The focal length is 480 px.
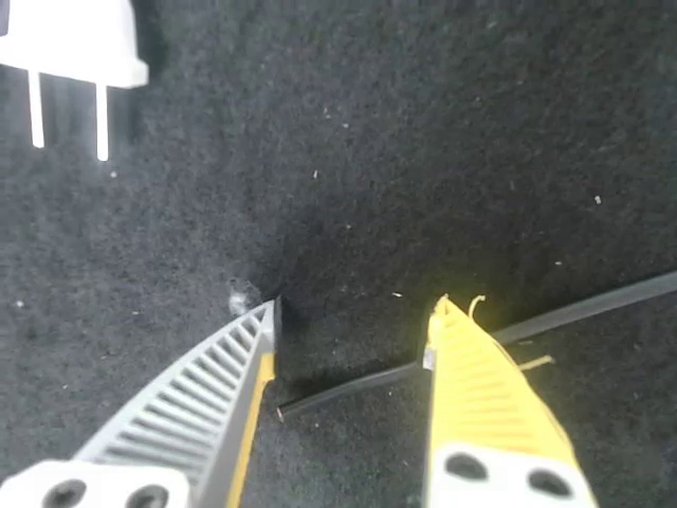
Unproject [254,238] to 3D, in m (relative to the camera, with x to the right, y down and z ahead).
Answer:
(-0.017, -0.002, 0.114)

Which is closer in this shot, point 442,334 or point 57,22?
point 57,22

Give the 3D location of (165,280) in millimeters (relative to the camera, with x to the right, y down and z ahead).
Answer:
(-39, 8, 117)

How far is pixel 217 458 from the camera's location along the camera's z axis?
78 mm

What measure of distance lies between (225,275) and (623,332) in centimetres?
10.3

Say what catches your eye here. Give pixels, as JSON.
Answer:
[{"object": "black cable", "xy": [592, 307]}]

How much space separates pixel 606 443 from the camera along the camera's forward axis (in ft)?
0.452

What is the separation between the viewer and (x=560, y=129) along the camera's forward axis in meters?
0.107

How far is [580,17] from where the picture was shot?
0.326 feet

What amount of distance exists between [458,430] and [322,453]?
6.4 cm

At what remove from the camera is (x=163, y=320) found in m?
0.121

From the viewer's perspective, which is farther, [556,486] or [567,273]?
[567,273]

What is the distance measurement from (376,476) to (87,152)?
11.5 centimetres

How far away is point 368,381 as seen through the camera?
12.9 centimetres

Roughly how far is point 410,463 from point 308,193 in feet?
0.278

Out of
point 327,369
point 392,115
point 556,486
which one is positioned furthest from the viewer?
point 327,369

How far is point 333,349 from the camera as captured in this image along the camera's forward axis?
0.125 meters

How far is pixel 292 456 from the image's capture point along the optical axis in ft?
0.449
